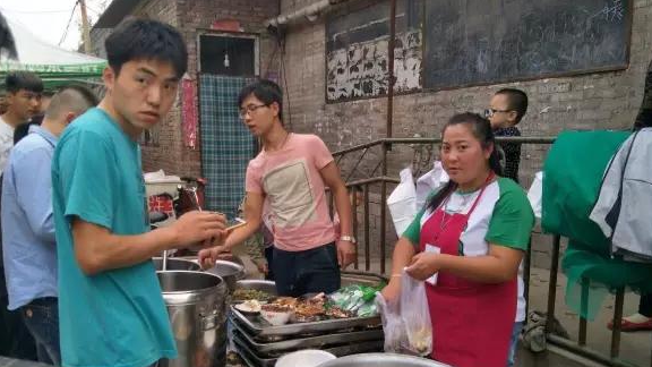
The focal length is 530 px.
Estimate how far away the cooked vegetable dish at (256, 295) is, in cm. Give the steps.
Opposite edges: (232, 296), (274, 294)
Real size ≈ 25.4 cm
Size in the image = √((274 − 232)² + (296 − 294)²) = 42 px
Distance = focal length × real size ÷ size in the image = 530 × 25.4 ÷ 42 = 320.5 cm
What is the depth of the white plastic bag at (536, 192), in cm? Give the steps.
Opposite edges: (539, 170), (538, 219)
Real size ≈ 31.3 cm
Size in the image = √((539 − 538)² + (219 − 170)²) = 49 px
Distance = focal length × real size ÷ size in the image = 530 × 31.3 ÷ 49 = 338.6 cm
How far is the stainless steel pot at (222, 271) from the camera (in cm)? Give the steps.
Opposite edges: (191, 259), (234, 289)
Real size ≈ 32.3 cm
Size in the image = √((234 − 191)² + (289 − 259)²) = 52 px
Distance = focal length × real size ÷ size in the image = 530 × 32.3 ÷ 52 = 329.2 cm
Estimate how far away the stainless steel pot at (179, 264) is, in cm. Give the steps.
Opposite edges: (153, 264), (198, 264)
Real size ≈ 25.4 cm
Size in the image = 198 − 153 = 45 px
Distance = focal length × real size ÷ size in the image = 530 × 25.4 ÷ 45 = 299.2 cm
